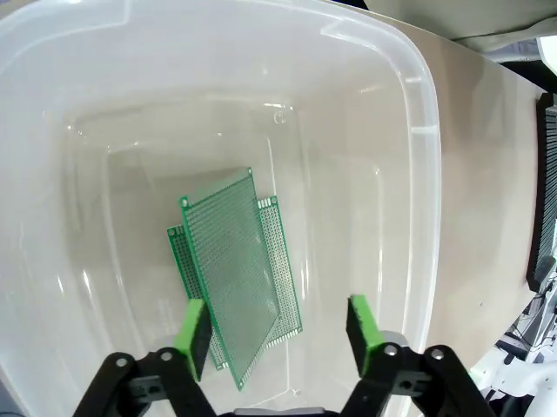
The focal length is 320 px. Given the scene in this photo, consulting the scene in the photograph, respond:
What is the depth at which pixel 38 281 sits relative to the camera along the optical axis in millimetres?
152

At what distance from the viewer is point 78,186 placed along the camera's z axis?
15.8cm

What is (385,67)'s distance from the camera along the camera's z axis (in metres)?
0.141

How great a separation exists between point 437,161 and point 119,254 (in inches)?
7.55

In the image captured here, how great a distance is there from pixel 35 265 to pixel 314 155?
0.682ft

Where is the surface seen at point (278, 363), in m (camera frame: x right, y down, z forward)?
(-0.001, 0.132, 0.251)

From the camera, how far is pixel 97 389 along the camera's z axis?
0.076m

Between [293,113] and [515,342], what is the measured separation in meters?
2.258

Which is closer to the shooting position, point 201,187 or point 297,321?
point 201,187

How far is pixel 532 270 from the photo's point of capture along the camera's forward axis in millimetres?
582

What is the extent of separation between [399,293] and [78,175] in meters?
0.206

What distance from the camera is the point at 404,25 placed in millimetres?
263

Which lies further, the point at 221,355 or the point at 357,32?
the point at 221,355

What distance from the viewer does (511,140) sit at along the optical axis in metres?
0.422

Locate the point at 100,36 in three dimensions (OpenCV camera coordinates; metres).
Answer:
(-0.065, -0.064, 0.088)

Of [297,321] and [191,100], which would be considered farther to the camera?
[297,321]

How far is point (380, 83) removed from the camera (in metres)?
0.151

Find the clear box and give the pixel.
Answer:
(418,165)
